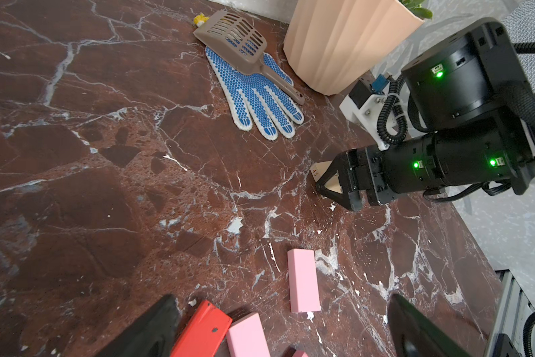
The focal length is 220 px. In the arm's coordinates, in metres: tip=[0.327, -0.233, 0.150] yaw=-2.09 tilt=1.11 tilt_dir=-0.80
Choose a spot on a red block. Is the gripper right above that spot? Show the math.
Red block: at (200, 339)
Spot straight below the gripper: (206, 321)
Gap right in the image ≈ -0.002 m
Gap up in the image ≈ -0.012 m
Image right, in the arm's axes = (cos(yaw), sin(yaw)) = (cos(-2.09), sin(-2.09)) = (-0.496, -0.868)
Image up, in the arm's axes = (-sin(yaw), cos(yaw)) = (0.868, -0.496)
Move = gap right × image right + gap up × image up = -0.002 × (-0.496, -0.868) + (-0.012) × (0.868, -0.496) = (-0.009, 0.008) m
New position = tip + move = (0.327, -0.233) + (-0.009, 0.008) = (0.318, -0.225) m
Distance to move = √((-0.009)² + 0.008²) = 0.012 m
Lined up (within 0.02 m)? 0.012 < 0.02, so yes
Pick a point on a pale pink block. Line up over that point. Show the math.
Pale pink block: at (244, 336)
Spot straight below the gripper: (206, 321)
Gap right in the image ≈ 0.035 m
Gap up in the image ≈ -0.010 m
Image right, in the arm's axes = (cos(yaw), sin(yaw)) = (cos(-2.09), sin(-2.09)) = (-0.496, -0.868)
Image up, in the arm's axes = (-sin(yaw), cos(yaw)) = (0.868, -0.496)
Move = gap right × image right + gap up × image up = 0.035 × (-0.496, -0.868) + (-0.010) × (0.868, -0.496) = (-0.026, -0.025) m
New position = tip + move = (0.327, -0.233) + (-0.026, -0.025) = (0.301, -0.258) m
Distance to move = √((-0.026)² + (-0.025)²) = 0.036 m
Lined up before the move (within 0.02 m)? 0.036 ≥ 0.02, so no
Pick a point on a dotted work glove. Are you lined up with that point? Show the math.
Dotted work glove: at (255, 98)
Spot straight below the gripper: (206, 321)
Gap right in the image ≈ 0.028 m
Gap up in the image ≈ 0.274 m
Image right, in the arm's axes = (cos(yaw), sin(yaw)) = (cos(-2.09), sin(-2.09)) = (-0.496, -0.868)
Image up, in the arm's axes = (-sin(yaw), cos(yaw)) = (0.868, -0.496)
Move = gap right × image right + gap up × image up = 0.028 × (-0.496, -0.868) + 0.274 × (0.868, -0.496) = (0.224, -0.160) m
New position = tip + move = (0.327, -0.233) + (0.224, -0.160) = (0.551, -0.393) m
Distance to move = √(0.224² + (-0.160)²) = 0.275 m
Lined up (within 0.02 m)? 0.275 ≥ 0.02, so no
